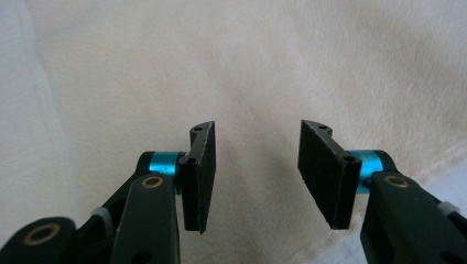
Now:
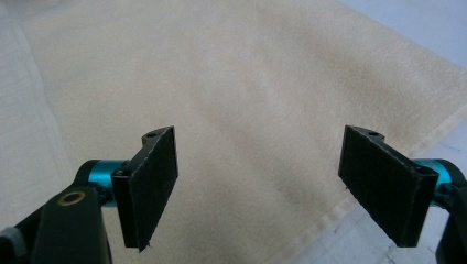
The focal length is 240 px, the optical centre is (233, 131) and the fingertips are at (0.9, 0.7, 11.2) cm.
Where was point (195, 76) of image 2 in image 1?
[211, 37]
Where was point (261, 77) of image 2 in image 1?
[289, 44]
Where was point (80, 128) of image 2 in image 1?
[76, 89]
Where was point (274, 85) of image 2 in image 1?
[305, 54]
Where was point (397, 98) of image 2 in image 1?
[461, 80]
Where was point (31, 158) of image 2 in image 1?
[19, 120]
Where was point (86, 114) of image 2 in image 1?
[83, 74]
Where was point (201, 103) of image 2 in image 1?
[216, 70]
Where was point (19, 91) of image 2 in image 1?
[7, 42]
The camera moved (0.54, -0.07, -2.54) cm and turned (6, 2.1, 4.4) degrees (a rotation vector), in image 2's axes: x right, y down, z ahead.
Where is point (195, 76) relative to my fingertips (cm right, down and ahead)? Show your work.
Match in image 1: (211, 37)
Lens distortion: small
Corrected for the turn = (211, 37) rotated by (-6, -2.1, -4.4) degrees = (197, 67)
Shift in y = 67 - 76 = -9 px, too small to triangulate
Depth ≈ 19.0 cm
Right of the camera = (x - centre x) × depth / focal length = (195 - 233) × 19.0 / 240 = -3.0 cm
Down from the camera = (y - centre y) × depth / focal length = (76 - 131) × 19.0 / 240 = -4.4 cm
From the fingertips = (right, down, depth) - fingertips = (-3.0, -4.4, 19.0) - (0.9, 0.7, 11.2) = (-3.9, -5.1, 7.8) cm
Is that point where the fingertips would close? no
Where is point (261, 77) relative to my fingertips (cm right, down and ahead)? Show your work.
Match in image 1: (289, 44)
Lens distortion: small
Corrected for the turn = (289, 44) rotated by (-6, -2.1, -4.4) degrees = (273, 68)
Shift in x = 273 - 261 = 12 px
Pixels from centre = 273 - 233 = 40 px
Depth = (focal length × move right - pixels from centre × move ahead) / shift = (240 × 0.54 - 40 × (-2.54)) / 12 = (129.6 - (-101.6)) / 12 = 231.2 / 12 = 19.3 cm
Right of the camera = (x - centre x) × depth / focal length = (261 - 233) × 19.3 / 240 = 2.3 cm
Down from the camera = (y - centre y) × depth / focal length = (77 - 131) × 19.3 / 240 = -4.3 cm
From the fingertips = (right, down, depth) - fingertips = (2.3, -4.3, 19.3) - (0.9, 0.7, 11.2) = (1.4, -5.0, 8.1) cm
Is that point where the fingertips would close? no
